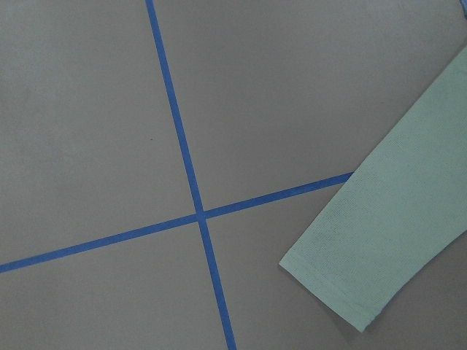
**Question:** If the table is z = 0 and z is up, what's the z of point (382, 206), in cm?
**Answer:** Its height is 0.0 cm.

